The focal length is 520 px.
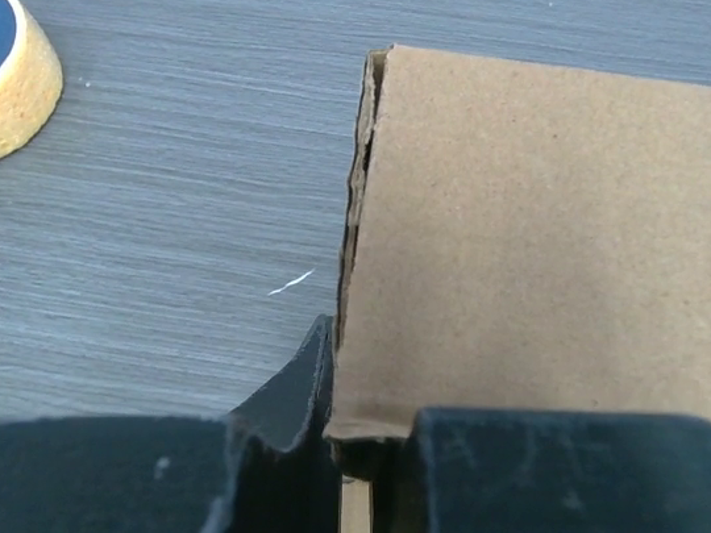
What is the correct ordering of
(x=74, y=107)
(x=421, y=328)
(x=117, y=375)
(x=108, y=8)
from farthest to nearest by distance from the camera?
(x=108, y=8) > (x=74, y=107) > (x=117, y=375) > (x=421, y=328)

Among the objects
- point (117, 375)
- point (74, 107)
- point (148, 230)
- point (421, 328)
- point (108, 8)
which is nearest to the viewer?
point (421, 328)

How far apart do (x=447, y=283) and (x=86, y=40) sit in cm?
33.3

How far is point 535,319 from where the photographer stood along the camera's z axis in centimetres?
6.5

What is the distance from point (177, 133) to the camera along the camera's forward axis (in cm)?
28.8

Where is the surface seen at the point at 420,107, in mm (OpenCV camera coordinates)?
(10, -23, 76)

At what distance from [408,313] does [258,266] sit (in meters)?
0.199

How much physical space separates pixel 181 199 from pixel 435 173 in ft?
0.739

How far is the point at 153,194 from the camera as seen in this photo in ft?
0.896

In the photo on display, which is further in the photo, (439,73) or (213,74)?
(213,74)

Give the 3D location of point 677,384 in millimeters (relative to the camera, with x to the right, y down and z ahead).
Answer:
(39, 14, 62)

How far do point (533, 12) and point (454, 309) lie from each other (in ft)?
1.056

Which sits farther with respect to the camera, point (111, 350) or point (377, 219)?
point (111, 350)

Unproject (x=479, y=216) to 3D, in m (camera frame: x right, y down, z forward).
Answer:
(0.017, -0.007, 0.071)

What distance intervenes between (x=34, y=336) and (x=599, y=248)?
25.6 cm

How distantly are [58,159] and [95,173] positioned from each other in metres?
0.023

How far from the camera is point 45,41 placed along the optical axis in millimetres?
287

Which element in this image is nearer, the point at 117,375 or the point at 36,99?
the point at 117,375

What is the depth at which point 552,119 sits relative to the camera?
7.6 centimetres

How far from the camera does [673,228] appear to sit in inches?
2.76

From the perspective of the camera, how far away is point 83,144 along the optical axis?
0.937 feet

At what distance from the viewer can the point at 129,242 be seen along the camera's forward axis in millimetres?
262

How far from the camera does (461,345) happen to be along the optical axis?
0.211 feet
